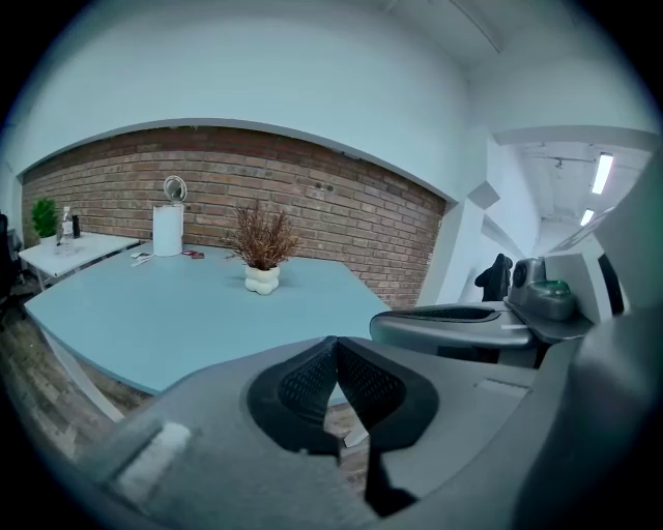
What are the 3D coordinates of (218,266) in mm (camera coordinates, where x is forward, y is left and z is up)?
(544, 455, -17)

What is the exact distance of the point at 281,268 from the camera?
0.682 metres

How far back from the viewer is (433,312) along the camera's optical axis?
0.359 feet

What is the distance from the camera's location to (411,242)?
1.155 meters

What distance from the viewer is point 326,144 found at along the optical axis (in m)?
0.714

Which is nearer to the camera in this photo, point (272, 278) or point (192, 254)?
point (272, 278)

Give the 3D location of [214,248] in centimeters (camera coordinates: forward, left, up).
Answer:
(73.1, 63.4, 7.3)

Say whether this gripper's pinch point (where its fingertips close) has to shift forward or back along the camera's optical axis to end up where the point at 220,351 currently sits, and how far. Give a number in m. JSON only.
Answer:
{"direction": "forward", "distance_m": 0.115}

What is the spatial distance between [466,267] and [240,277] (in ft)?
5.629

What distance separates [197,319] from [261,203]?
0.674 metres

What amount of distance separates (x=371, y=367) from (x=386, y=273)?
3.826 ft

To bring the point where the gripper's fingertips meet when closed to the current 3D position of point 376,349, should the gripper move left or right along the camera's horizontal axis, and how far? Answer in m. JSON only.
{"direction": "right", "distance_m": 0.018}

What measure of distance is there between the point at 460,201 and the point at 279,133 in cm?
138.5

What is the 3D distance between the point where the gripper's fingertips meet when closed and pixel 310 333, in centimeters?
25.6

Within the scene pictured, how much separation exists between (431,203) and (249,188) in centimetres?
131.0

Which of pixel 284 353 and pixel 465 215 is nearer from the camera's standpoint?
pixel 284 353

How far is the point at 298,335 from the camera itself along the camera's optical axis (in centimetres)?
32.0

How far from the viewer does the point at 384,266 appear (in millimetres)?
1138

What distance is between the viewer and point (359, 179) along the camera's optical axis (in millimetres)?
889

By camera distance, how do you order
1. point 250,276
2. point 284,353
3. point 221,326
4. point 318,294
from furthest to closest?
point 318,294 → point 250,276 → point 221,326 → point 284,353

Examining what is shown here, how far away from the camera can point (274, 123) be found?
0.562 m

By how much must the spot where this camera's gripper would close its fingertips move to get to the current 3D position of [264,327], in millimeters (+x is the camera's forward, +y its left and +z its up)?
(209, 158, -93)

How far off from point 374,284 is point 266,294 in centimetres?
88.3

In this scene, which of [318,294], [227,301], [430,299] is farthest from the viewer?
[430,299]

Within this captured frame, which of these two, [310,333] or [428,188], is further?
[428,188]

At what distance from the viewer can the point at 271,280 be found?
447 mm

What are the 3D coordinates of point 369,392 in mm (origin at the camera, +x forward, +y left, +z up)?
(71, -21, -73)
